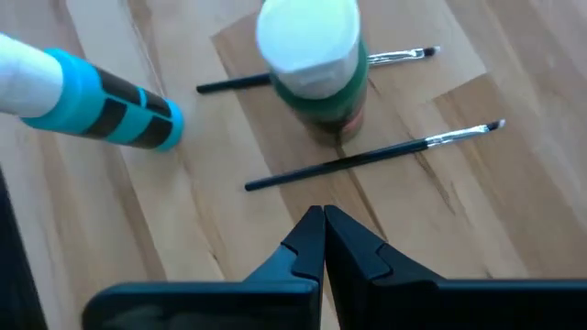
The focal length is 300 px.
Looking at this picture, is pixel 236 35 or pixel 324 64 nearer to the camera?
pixel 324 64

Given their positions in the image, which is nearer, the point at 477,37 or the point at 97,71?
the point at 97,71

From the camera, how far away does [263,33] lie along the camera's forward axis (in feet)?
0.253

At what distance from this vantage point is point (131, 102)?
0.145 m

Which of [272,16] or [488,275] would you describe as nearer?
[272,16]

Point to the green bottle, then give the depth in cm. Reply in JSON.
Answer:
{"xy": [315, 78], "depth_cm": 7.9}

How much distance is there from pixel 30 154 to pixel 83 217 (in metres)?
0.065

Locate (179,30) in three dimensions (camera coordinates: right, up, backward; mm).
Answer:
(-80, 89, -196)

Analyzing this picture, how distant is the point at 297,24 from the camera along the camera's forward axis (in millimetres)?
76

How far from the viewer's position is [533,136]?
152 mm

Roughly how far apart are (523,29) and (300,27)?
0.148 metres

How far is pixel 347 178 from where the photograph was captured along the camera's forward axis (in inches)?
6.63

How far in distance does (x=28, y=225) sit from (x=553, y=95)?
0.335 meters

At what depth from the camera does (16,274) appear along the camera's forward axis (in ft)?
0.673

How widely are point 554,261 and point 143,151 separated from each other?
0.240m

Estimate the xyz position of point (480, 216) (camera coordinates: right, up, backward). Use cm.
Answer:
(9.4, -2.7, -15.4)

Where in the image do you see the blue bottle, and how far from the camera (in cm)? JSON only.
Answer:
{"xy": [92, 92], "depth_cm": 12.4}

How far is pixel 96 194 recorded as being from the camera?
0.652ft

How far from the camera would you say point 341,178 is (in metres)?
0.169
